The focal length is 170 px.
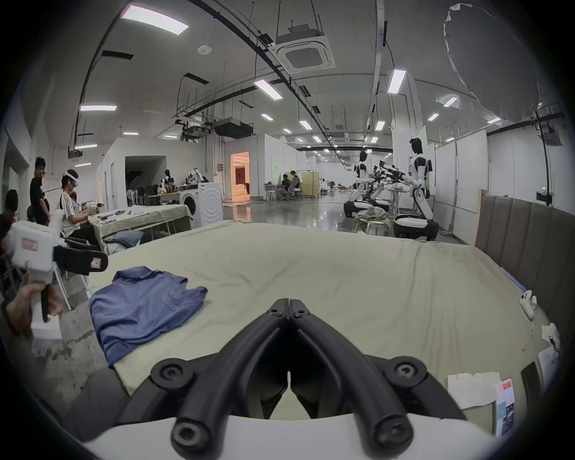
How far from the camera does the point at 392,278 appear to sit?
48.6cm

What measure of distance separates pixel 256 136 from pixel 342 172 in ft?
14.15

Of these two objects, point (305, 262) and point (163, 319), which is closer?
point (163, 319)

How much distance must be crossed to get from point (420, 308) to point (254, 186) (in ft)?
25.89

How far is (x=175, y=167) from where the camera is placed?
5.86m

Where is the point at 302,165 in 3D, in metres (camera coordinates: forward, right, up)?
(7.898, 0.719, 3.130)

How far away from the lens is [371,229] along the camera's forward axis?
4.625ft

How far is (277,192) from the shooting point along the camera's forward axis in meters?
7.51

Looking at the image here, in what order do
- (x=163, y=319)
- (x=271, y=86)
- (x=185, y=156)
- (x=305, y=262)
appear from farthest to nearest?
(x=185, y=156) > (x=271, y=86) > (x=305, y=262) > (x=163, y=319)

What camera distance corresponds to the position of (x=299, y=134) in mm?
7831

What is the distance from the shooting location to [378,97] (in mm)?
4891

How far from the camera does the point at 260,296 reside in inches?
16.73

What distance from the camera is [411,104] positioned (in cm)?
379.0

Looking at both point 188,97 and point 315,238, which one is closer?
point 315,238

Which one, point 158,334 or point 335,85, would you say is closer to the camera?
point 158,334

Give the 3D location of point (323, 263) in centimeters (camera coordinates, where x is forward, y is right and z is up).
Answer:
(62.3, 13.5, -12.4)

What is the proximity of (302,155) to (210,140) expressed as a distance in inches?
179.70

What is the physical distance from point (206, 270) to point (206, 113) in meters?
8.43

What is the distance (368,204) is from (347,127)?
6.20 m

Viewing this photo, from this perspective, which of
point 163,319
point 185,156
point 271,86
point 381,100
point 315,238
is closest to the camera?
point 163,319

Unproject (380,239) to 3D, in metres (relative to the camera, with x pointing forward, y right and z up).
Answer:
(0.889, 0.536, -0.054)

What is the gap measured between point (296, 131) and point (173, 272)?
9039 mm

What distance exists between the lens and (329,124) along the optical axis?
7.67 m
